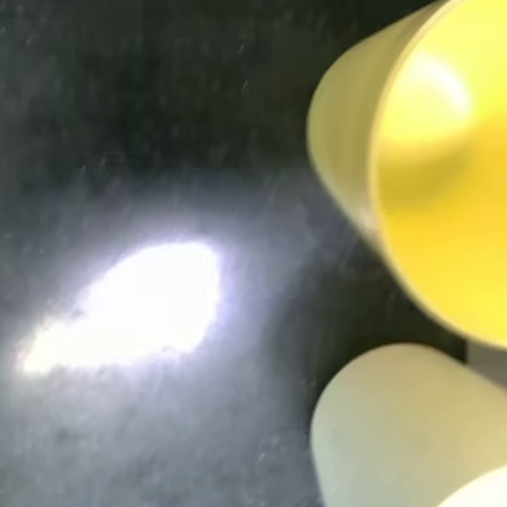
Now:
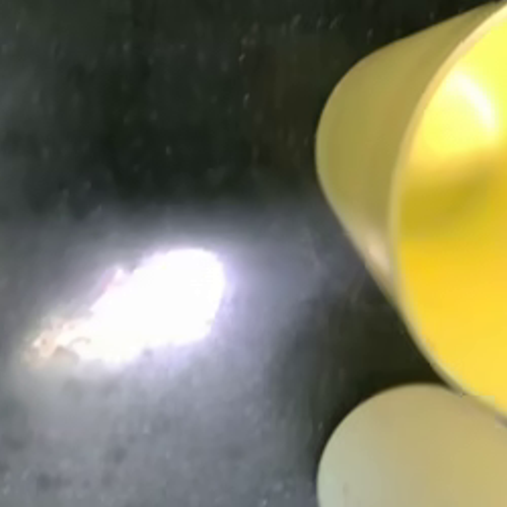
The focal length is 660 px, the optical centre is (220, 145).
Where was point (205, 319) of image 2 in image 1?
[209, 284]
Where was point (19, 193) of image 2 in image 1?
[42, 170]
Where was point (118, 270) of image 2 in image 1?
[131, 240]
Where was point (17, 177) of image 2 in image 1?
[40, 155]
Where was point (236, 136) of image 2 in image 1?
[236, 120]
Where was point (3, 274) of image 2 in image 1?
[27, 244]
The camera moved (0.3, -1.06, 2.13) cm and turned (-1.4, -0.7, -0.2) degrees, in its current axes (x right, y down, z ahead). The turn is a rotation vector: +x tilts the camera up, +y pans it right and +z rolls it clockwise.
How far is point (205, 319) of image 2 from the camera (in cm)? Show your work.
Same point in image 1: (209, 284)
Lens distortion: small
With the camera's turn undone = (209, 284) rotated by (1.4, 0.7, 0.2) degrees = (217, 267)
Parallax in y = 267 − 319 = -52 px
Pixels from centre = 267 − 145 = 122 px
Depth = (focal length × move down − pixels from centre × move ahead) ÷ parallax = (660 × (-1.06) − 122 × 2.13) ÷ (-52) = (-699.6 − 259.86) ÷ (-52) = -959.46 ÷ (-52) = 18.5 cm
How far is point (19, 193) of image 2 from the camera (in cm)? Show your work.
Same point in image 1: (42, 170)
Lens distortion: small
With the camera's turn undone = (42, 170) rotated by (1.4, 0.7, 0.2) degrees = (51, 153)
Parallax in y = 153 − 193 = -40 px
Pixels from centre = 153 − 145 = 8 px
Depth = (focal length × move down − pixels from centre × move ahead) ÷ parallax = (660 × (-1.06) − 8 × 2.13) ÷ (-40) = (-699.6 − 17.04) ÷ (-40) = -716.64 ÷ (-40) = 17.9 cm
